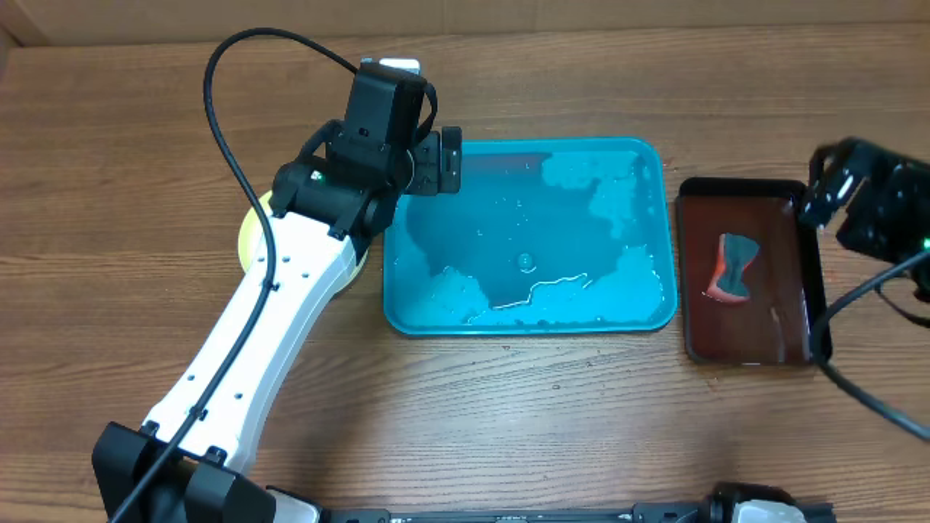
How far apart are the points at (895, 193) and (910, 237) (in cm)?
3.2
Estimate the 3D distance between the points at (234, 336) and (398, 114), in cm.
22.5
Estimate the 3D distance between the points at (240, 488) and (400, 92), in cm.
31.6
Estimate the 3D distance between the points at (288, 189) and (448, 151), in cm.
22.7
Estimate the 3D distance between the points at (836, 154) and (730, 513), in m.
0.405
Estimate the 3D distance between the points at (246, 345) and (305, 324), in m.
0.053
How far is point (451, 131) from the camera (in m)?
0.681
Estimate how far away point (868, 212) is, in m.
0.442
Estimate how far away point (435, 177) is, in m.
0.671
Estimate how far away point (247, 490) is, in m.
0.417
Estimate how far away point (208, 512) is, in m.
0.392
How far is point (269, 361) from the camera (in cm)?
43.9
